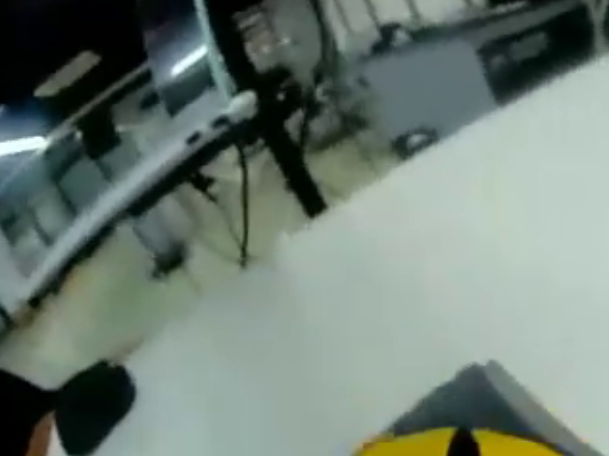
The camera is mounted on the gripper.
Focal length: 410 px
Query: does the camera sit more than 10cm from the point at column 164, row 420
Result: Yes.
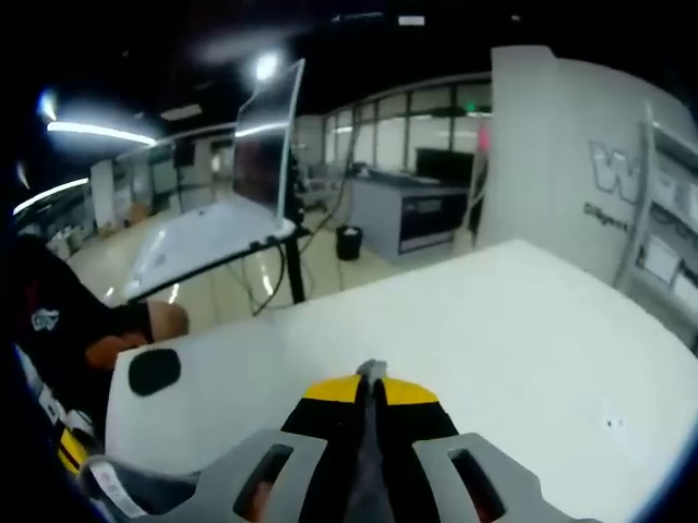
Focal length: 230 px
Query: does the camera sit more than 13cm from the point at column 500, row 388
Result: Yes.
